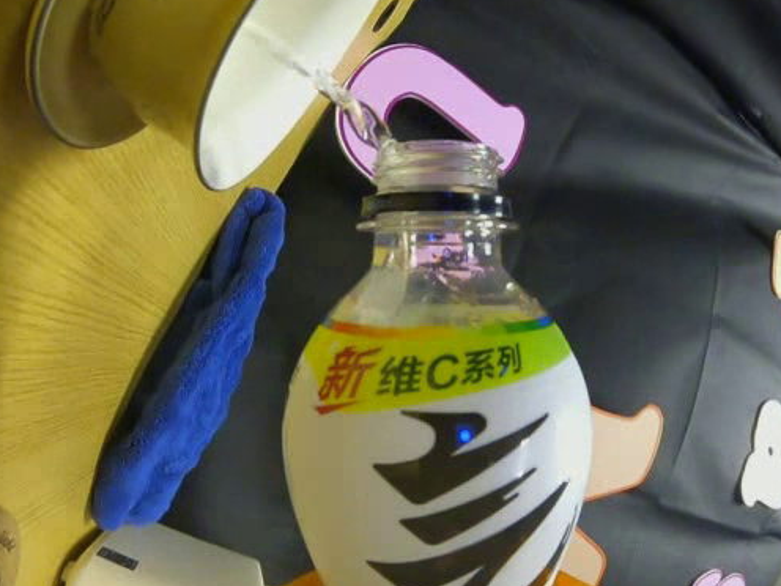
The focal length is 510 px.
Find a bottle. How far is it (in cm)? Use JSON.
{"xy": [440, 402], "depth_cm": 7.7}
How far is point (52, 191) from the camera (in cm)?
13.8
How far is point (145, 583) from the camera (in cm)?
31.0
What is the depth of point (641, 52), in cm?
69.6
